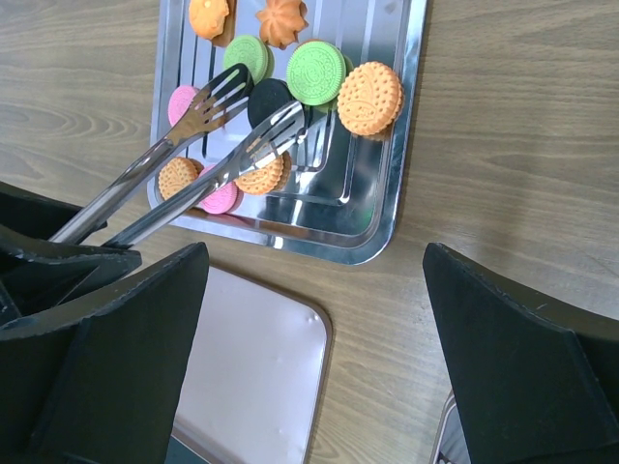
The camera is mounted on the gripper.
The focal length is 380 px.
In an unmirrored copy of the camera image, which side of the pink cookie located at (181, 97) would the dotted orange cookie located at (370, 99) appear on: right or left? Return JSON.
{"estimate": "right"}
Suppose the dotted orange cookie located at (370, 99) gets carried past the pink cookie located at (181, 97) to its far side. Would it go left or right across the image? Return JSON.
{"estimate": "left"}
